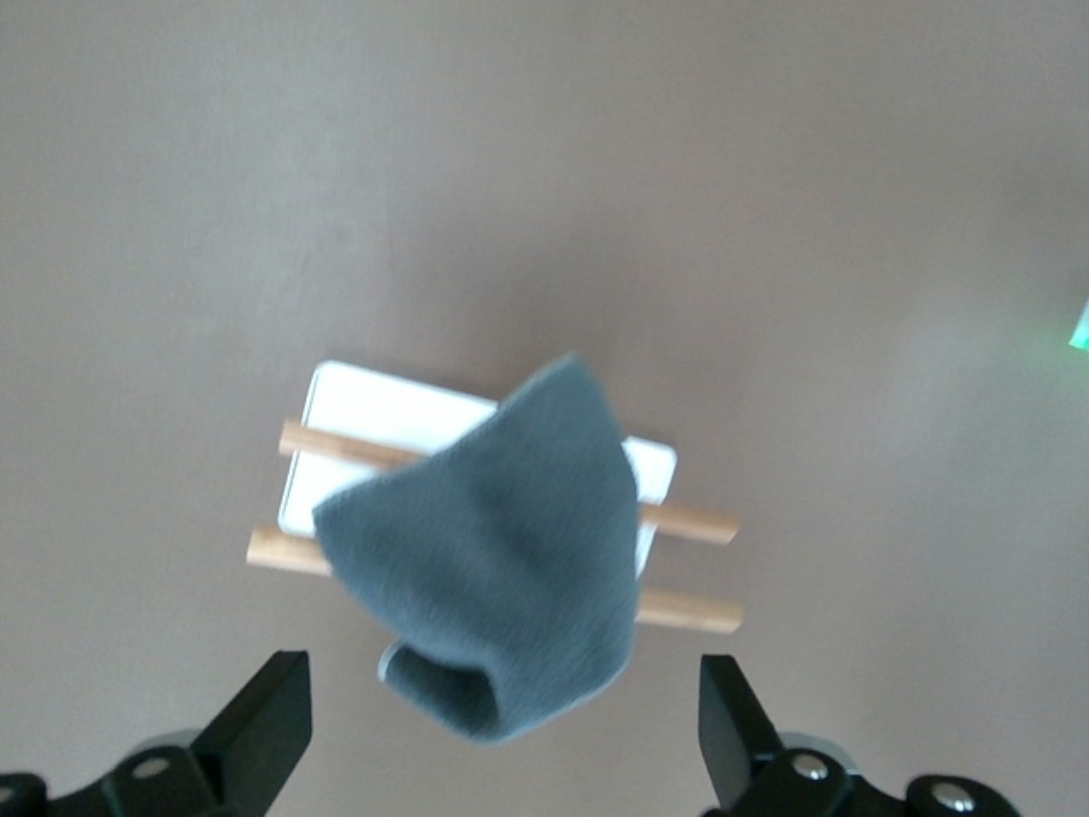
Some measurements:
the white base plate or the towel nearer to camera The towel
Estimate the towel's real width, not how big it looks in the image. 102 millimeters
